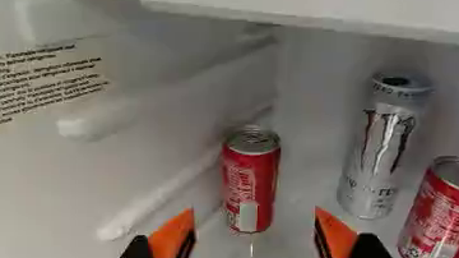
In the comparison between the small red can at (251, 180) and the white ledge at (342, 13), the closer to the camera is the white ledge.
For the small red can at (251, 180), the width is 5.2 cm.
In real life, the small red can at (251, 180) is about 11.1 cm long.
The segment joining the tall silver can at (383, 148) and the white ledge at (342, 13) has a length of 22.8 cm.
